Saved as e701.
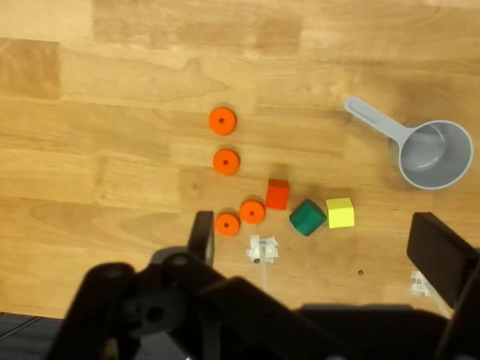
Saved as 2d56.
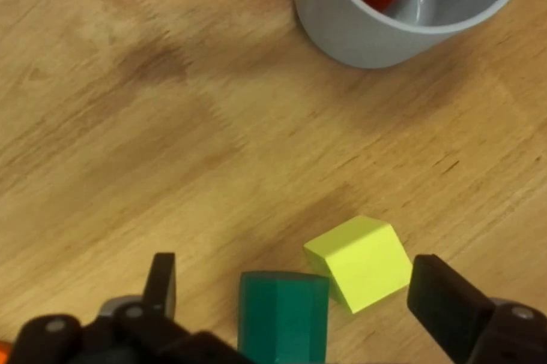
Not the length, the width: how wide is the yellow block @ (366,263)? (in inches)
1.4 inches

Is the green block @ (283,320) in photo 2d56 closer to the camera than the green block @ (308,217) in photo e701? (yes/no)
Yes

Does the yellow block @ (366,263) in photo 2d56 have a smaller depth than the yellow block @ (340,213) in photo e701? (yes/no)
Yes

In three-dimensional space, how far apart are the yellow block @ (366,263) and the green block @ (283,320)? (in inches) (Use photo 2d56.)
1.8 inches

